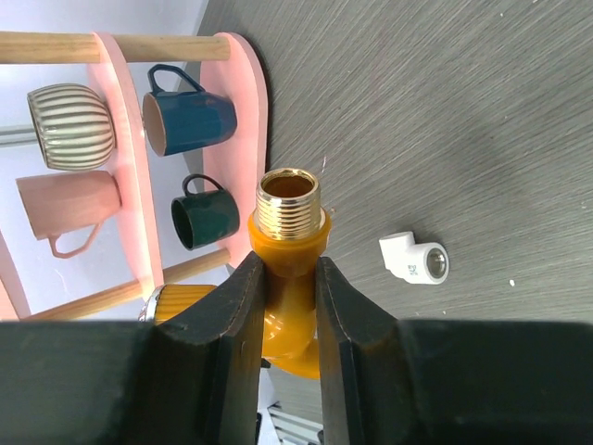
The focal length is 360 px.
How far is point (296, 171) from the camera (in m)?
0.12
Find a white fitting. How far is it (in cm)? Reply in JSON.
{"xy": [417, 263], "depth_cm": 32.1}
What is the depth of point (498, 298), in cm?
30.7
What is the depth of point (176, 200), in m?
0.57
